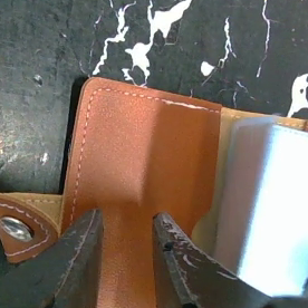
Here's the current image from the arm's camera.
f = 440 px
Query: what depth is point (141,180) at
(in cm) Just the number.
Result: 15.7
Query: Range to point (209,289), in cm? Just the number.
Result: 8.2
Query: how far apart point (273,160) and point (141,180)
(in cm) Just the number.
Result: 4.7
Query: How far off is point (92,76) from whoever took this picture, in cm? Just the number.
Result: 15.1
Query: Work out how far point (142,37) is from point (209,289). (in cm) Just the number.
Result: 10.5
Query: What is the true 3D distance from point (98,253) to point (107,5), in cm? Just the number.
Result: 8.6
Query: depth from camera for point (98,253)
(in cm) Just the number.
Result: 14.2
